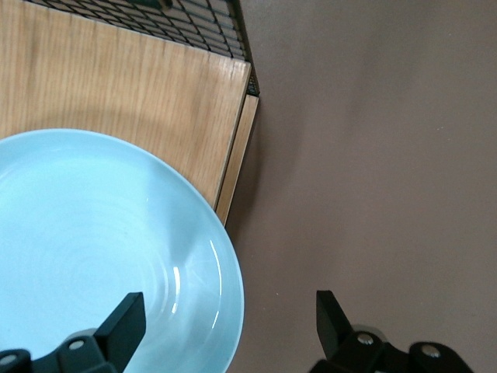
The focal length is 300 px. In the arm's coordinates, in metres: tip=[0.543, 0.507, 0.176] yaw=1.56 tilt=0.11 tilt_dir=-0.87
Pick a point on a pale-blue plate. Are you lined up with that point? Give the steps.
Pale-blue plate: at (93, 249)
Going straight down, the gripper lands at: (231, 295)
Error right in the image ≈ -0.084 m
Error up in the image ≈ 0.020 m
Image right, in the arm's axes = (cos(yaw), sin(yaw)) = (cos(1.56), sin(1.56)) = (0.011, 1.000)
Image up, in the arm's axes = (-sin(yaw), cos(yaw)) = (-1.000, 0.011)
Move = error right × image right + error up × image up = -0.084 × (0.011, 1.000) + 0.020 × (-1.000, 0.011) = (-0.021, -0.084) m
Target = tip + move = (0.543, 0.507) + (-0.021, -0.084) = (0.522, 0.423) m
Distance to move = √((-0.021)² + (-0.084)²) = 0.087 m
Lined up (within 0.02 m)? 0.087 ≥ 0.02, so no
